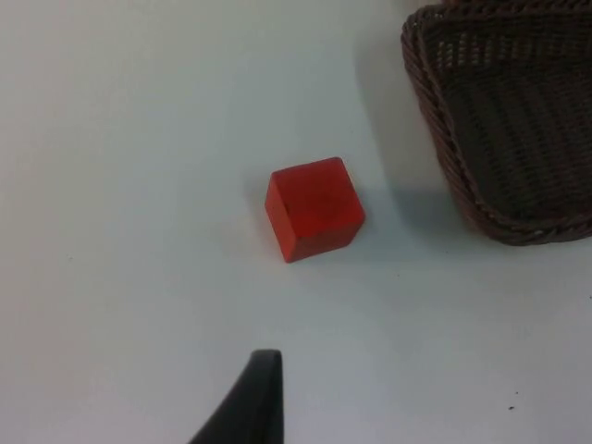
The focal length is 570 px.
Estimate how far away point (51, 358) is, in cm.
34.7
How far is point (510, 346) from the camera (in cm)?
39.5
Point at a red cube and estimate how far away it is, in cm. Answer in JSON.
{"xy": [315, 212], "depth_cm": 35.8}
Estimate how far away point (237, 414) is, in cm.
8.6
